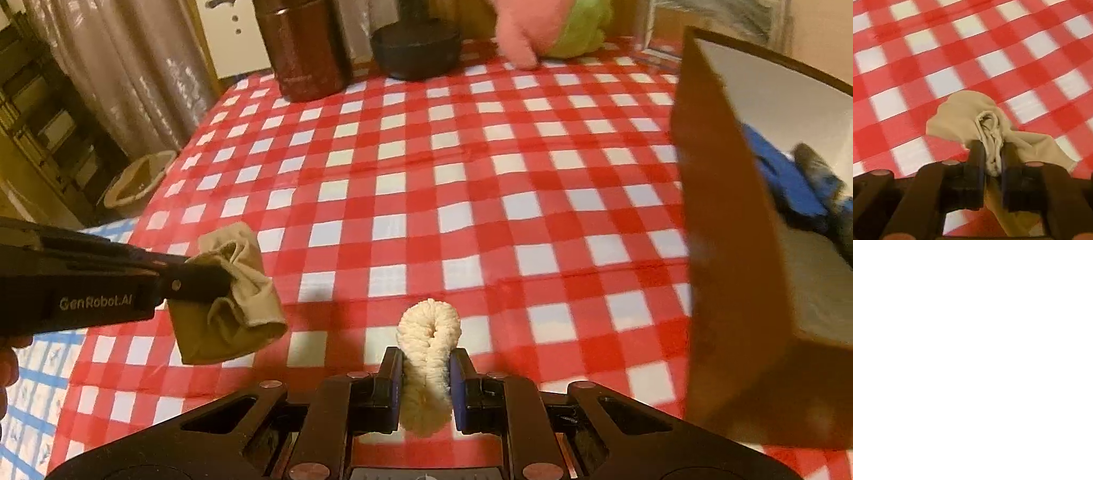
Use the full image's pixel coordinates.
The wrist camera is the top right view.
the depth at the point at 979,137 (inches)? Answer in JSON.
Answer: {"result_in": 6}
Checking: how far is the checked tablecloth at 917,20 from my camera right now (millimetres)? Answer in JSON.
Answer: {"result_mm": 329}
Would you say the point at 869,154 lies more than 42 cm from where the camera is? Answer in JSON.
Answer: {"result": false}
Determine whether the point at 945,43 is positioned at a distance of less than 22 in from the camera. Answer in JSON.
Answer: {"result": true}
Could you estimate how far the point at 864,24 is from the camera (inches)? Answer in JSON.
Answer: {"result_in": 13}
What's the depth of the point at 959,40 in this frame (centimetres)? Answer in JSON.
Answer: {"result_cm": 32}
